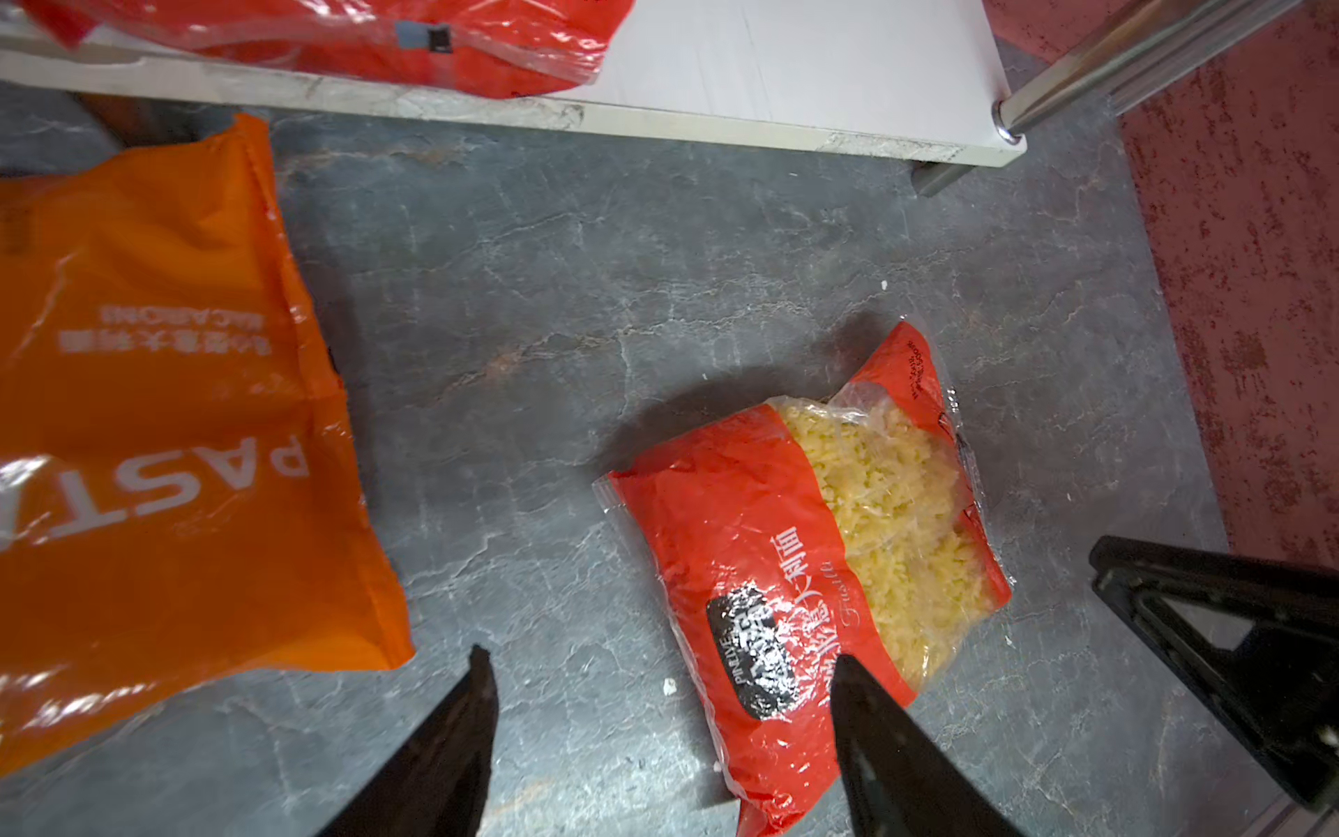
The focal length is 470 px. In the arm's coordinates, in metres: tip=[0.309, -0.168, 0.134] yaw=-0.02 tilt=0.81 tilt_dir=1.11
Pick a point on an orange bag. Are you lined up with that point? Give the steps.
Orange bag: pixel (192, 562)
Where the gripper would land if lowered straight down: (540, 610)
Error right in the image ≈ -0.104 m
Error up in the image ≈ 0.023 m
Image right, in the arm's axes = (cos(yaw), sin(yaw)) = (cos(-0.02), sin(-0.02)) = (1.000, -0.020)
Image up, in the arm's axes = (-sin(yaw), cos(yaw)) = (0.020, 1.000)
Move = error right × image right + error up × image up = -0.104 × (1.000, -0.020) + 0.023 × (0.020, 1.000) = (-0.104, 0.025) m
Goal = tip + move = (0.309, -0.168) + (-0.104, 0.025) = (0.205, -0.143) m
Distance to move = √((-0.104)² + 0.025²) = 0.107 m
Lined up (within 0.02 m)? 0.107 ≥ 0.02, so no
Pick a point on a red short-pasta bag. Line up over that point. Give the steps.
Red short-pasta bag: pixel (806, 515)
Where the gripper would land if lowered straight down: (540, 610)
Error right in the image ≈ 0.105 m
Error up in the image ≈ 0.037 m
Image right, in the arm's axes = (cos(yaw), sin(yaw)) = (cos(-0.02), sin(-0.02)) = (1.000, -0.020)
Image up, in the arm's axes = (-sin(yaw), cos(yaw)) = (0.020, 1.000)
Move = error right × image right + error up × image up = 0.105 × (1.000, -0.020) + 0.037 × (0.020, 1.000) = (0.106, 0.035) m
Goal = tip + move = (0.309, -0.168) + (0.106, 0.035) = (0.415, -0.133) m
Distance to move = √(0.106² + 0.035²) = 0.112 m
Lined up before the move (within 0.02 m)? 0.112 ≥ 0.02, so no
